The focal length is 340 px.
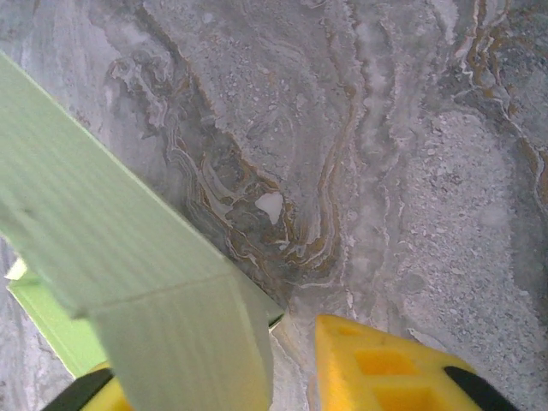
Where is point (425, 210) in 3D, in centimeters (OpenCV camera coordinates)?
(8.4, 0.2, 18.6)

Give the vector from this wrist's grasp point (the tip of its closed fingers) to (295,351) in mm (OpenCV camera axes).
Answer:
(11, 50, 103)

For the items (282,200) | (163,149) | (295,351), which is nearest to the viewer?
(295,351)

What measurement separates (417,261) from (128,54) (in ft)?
1.00

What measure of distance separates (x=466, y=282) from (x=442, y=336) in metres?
0.03

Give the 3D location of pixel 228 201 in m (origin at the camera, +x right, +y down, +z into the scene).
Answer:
(-0.033, -0.003, 0.236)

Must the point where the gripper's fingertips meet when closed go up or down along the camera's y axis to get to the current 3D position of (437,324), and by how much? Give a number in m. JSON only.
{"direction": "down", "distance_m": 0.026}

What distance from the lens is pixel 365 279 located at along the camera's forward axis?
0.625 feet

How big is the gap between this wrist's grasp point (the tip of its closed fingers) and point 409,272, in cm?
11.5

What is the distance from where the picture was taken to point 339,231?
20.2cm

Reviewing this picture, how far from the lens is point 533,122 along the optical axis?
0.18 metres

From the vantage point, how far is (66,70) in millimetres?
343

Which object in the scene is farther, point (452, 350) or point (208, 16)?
point (208, 16)

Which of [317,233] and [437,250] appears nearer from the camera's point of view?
[437,250]

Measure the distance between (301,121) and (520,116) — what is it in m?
0.12

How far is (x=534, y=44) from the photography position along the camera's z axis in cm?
18.4

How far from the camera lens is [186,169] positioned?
256 mm

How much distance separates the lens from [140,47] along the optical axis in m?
0.31

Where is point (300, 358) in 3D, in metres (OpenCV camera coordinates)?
(0.015, 0.089, 0.194)

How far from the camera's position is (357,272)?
19.3 centimetres

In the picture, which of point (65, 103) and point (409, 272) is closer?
point (409, 272)

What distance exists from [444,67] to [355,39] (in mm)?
62

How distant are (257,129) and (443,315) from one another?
6.47 inches

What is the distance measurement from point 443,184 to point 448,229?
0.03 metres

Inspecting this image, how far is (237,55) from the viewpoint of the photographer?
0.859ft

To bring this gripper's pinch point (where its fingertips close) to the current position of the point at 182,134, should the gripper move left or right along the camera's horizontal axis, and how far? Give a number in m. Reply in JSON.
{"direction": "left", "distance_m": 0.074}

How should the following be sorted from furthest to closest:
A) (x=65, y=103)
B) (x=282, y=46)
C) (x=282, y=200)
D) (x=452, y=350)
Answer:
(x=65, y=103)
(x=282, y=46)
(x=282, y=200)
(x=452, y=350)
